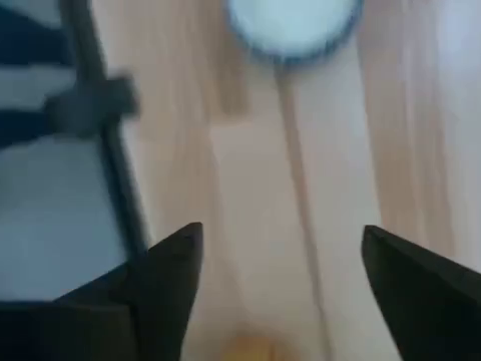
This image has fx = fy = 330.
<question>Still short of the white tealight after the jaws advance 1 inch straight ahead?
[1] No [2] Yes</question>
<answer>[2] Yes</answer>
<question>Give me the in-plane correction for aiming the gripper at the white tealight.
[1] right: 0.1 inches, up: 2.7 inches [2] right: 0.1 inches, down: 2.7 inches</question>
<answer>[1] right: 0.1 inches, up: 2.7 inches</answer>
